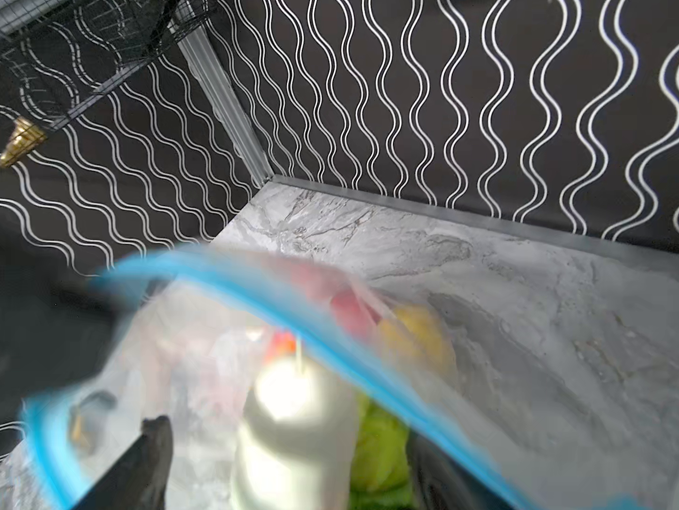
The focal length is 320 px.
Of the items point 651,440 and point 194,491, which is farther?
point 194,491

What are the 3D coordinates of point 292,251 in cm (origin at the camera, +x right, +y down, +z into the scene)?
(-7.7, -0.6, 48.6)

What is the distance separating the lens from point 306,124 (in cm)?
53.4

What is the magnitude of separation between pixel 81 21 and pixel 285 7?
0.291 m

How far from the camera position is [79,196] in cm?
44.3

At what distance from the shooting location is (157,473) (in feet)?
0.243

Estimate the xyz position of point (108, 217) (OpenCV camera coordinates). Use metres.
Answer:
(-0.394, -0.061, 0.483)

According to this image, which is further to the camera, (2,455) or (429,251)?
(2,455)

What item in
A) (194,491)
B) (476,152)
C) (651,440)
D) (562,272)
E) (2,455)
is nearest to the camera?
(651,440)

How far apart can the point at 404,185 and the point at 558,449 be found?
0.337 metres

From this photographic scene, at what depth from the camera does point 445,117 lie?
1.291 feet

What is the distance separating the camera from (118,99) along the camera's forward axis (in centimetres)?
45.7

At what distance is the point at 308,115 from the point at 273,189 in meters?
0.156

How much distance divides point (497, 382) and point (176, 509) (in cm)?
32.9

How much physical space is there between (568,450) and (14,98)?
2.255 ft

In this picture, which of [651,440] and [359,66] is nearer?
[651,440]

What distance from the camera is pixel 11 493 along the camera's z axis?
35.3cm

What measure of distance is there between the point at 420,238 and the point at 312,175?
279 mm

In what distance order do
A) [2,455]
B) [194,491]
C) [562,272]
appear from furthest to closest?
[2,455] > [562,272] > [194,491]

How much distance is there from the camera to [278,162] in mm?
658

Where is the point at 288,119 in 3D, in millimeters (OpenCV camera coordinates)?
(-95, -225, 551)

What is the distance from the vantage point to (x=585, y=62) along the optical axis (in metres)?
0.296

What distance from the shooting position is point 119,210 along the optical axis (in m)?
0.493
